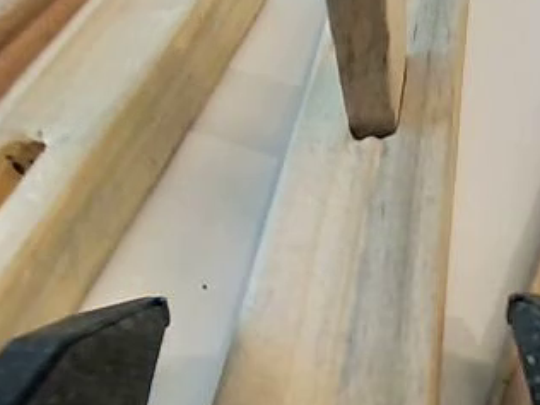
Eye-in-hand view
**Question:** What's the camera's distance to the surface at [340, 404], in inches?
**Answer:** about 3.4 inches

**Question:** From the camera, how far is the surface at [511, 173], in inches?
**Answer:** about 5.2 inches

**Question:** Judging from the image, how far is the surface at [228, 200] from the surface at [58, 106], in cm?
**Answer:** about 4.5 centimeters

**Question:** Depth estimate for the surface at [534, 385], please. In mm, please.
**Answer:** about 80 millimeters

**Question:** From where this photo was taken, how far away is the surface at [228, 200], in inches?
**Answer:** about 5.8 inches

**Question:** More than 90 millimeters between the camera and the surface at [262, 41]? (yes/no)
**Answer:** yes

